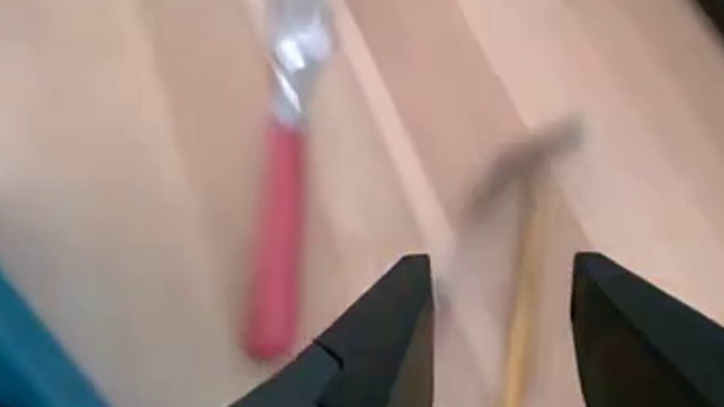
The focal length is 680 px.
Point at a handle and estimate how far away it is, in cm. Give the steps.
Location: (273, 309)
Opposite edges: (267, 360), (293, 129)
Apparent span = sqrt((293 - 267)**2 + (360 - 129)**2) = 232 px
Real span ~ 9.6 cm
Depth = focal length * real span / apparent span = 680 * 9.6 / 232 = 28.1 cm
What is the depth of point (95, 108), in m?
0.310
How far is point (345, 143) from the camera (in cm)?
29.3
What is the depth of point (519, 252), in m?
0.268
